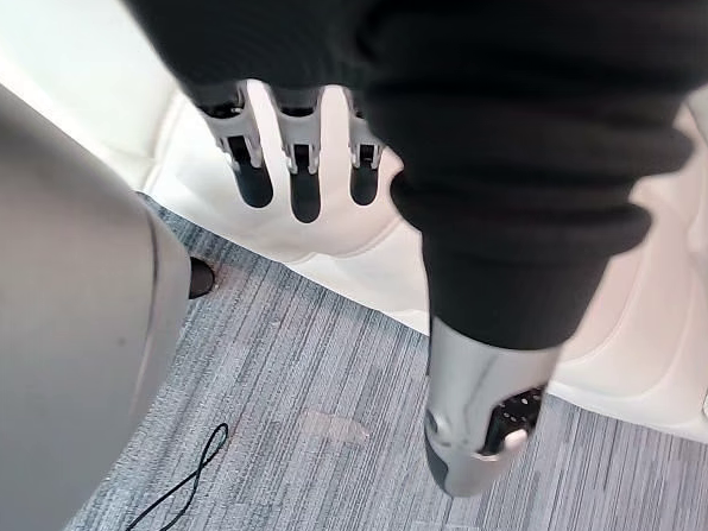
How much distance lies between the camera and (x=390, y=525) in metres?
0.73

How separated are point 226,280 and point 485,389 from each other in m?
0.60

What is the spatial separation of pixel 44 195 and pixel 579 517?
1385 millimetres

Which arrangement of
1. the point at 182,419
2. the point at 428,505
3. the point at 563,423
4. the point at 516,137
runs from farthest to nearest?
the point at 563,423 → the point at 428,505 → the point at 182,419 → the point at 516,137

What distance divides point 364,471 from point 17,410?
0.70m

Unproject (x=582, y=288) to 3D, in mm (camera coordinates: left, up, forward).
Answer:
(-41, -4, 63)

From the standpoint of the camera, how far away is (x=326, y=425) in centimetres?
67.6

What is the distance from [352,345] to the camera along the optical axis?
0.71 meters

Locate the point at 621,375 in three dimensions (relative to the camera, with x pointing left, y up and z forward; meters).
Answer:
(-0.394, -0.162, 0.510)

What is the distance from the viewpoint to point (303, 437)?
65.4 centimetres

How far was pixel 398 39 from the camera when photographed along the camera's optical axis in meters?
0.05

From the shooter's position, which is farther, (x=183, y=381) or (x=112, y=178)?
(x=183, y=381)

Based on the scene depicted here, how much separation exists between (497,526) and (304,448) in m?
0.58

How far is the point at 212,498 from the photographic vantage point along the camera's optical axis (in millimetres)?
579

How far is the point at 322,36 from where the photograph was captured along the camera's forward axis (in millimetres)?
56

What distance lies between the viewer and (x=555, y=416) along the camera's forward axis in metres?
0.97

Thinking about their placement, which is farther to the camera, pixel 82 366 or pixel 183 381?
pixel 183 381

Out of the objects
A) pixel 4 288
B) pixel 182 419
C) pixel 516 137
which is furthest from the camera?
pixel 182 419

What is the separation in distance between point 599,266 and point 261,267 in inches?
24.33

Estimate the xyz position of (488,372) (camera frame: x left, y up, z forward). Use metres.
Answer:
(-0.026, -0.021, 0.067)

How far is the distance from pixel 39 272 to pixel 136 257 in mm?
36

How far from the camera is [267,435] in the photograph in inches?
24.61

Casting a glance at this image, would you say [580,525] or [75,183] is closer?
[75,183]
